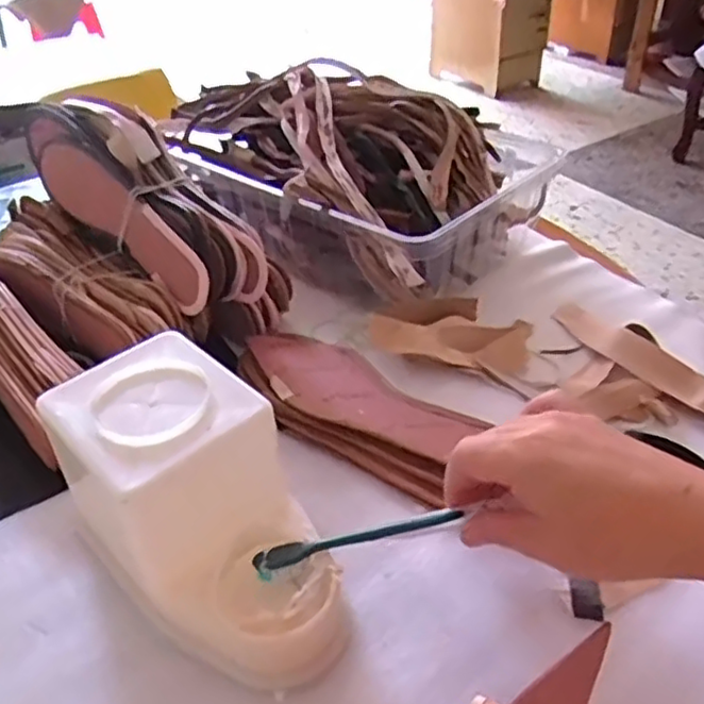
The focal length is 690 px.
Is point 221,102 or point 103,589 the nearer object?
point 103,589

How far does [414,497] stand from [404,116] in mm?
397

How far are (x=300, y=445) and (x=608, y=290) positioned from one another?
0.360 m

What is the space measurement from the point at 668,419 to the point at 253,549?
1.107ft

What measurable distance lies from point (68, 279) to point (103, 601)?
283mm

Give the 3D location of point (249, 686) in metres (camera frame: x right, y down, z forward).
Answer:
(-0.055, 0.180, 0.370)

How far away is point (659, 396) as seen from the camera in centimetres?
54.3

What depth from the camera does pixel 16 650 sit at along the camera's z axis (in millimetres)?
398

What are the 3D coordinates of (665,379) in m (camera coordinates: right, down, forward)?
(0.250, 0.022, 0.548)

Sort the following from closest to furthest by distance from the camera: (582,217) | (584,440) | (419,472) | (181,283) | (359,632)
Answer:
(584,440)
(359,632)
(419,472)
(181,283)
(582,217)

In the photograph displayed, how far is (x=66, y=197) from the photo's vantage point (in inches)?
24.66

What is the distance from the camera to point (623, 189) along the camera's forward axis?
2.218 m

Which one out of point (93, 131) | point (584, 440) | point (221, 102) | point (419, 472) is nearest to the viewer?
point (584, 440)

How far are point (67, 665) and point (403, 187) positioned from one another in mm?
473

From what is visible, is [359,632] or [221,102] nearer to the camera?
[359,632]

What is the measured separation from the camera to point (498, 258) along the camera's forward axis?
70.2 centimetres

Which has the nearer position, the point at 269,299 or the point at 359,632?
the point at 359,632

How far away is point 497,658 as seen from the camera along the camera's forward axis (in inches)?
14.97

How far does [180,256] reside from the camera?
541mm

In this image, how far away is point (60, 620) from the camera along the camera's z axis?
16.23 inches

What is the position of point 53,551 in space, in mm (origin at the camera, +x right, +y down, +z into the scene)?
(-192, 128, 441)

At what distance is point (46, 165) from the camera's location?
62.9 cm

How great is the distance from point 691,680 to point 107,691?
318mm
